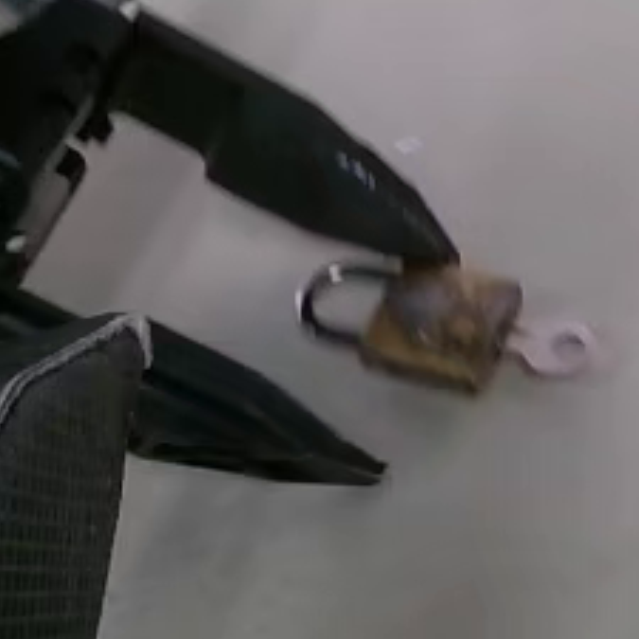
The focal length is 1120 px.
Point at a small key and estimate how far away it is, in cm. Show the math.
Pixel: (447, 325)
Edges: (303, 290), (592, 362)
Size in the image = sqrt((592 - 303)^2 + (362 - 290)^2) = 298 px
True size ≈ 5.7 cm
Distance = focal length * true size / size in the image = 1120 * 5.7 / 298 = 21.4 cm
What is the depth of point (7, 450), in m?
0.072
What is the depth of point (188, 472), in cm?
19.0
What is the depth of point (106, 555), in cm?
9.1
